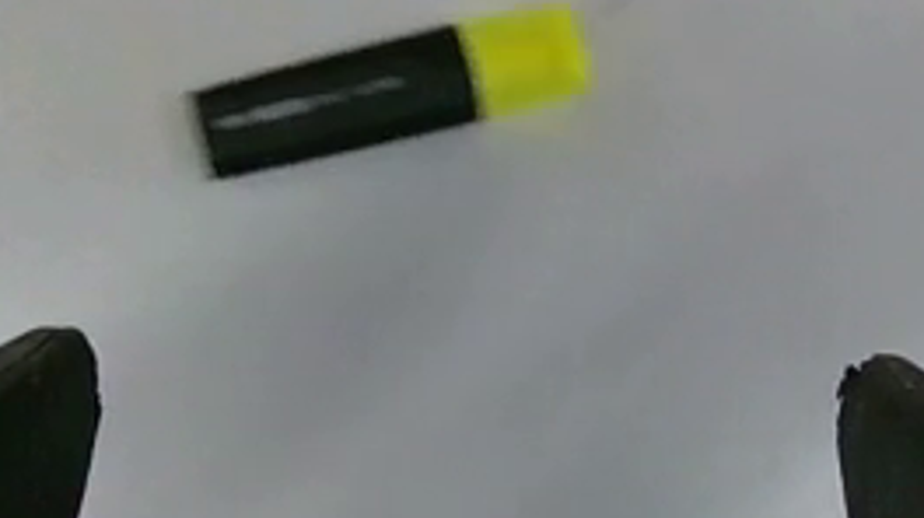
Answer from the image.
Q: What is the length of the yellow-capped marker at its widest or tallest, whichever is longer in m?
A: 0.104
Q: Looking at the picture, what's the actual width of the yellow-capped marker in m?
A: 0.026
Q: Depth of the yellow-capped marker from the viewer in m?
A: 0.357
